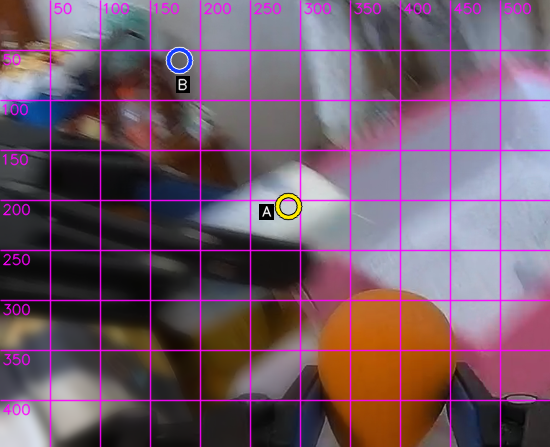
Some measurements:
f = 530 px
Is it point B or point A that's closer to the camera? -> Point A.
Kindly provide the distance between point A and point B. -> 140.5 cm.
